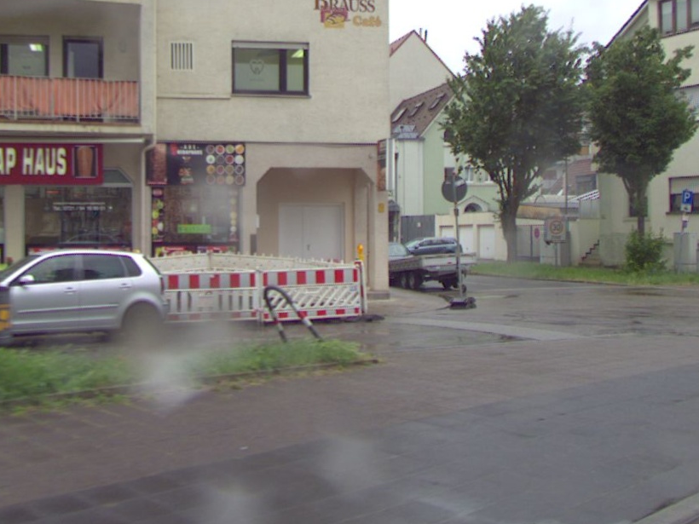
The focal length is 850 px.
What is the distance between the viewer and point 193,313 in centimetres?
1541

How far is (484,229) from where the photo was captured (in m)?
51.9

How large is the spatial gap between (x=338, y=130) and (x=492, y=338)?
909 centimetres

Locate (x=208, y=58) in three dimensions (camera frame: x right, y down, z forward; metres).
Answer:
(-3.34, -4.65, 19.68)

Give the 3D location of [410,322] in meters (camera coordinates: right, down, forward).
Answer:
(1.01, 1.02, 15.35)

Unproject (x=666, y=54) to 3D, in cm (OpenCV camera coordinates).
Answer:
(1243, -807, 3633)

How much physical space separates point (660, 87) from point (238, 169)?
16674 millimetres

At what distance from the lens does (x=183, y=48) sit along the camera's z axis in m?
19.6

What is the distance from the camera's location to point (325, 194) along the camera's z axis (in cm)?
2240

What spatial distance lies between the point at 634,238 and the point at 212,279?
2062cm

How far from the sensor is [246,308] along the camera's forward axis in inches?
626

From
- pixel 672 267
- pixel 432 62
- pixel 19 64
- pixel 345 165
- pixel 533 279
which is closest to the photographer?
pixel 19 64

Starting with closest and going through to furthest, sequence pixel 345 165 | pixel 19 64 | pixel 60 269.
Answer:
pixel 60 269
pixel 19 64
pixel 345 165

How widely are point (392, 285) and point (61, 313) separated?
579 inches

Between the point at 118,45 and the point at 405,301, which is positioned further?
the point at 405,301

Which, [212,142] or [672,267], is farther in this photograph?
[672,267]

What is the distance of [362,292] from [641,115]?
14.2 metres

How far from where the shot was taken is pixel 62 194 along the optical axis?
23.0 m

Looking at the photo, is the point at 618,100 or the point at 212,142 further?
the point at 618,100

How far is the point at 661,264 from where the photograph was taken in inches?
1218

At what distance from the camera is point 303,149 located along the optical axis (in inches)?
808

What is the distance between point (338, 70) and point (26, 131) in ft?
25.0

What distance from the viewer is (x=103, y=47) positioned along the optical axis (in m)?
18.9
